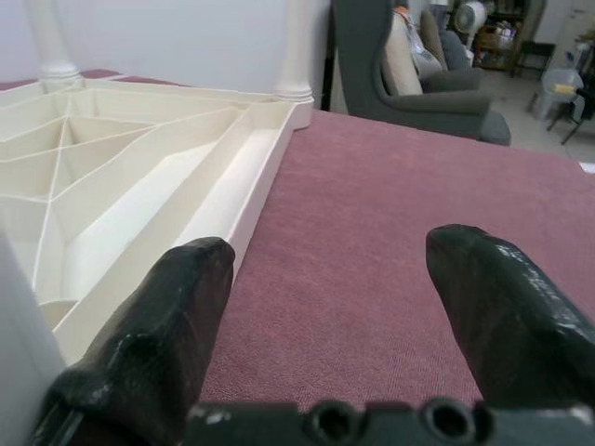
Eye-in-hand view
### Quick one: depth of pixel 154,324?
~0.061 metres

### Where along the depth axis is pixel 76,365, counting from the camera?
~0.060 metres

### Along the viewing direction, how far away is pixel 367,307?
~0.220 metres

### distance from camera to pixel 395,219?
~0.309 metres

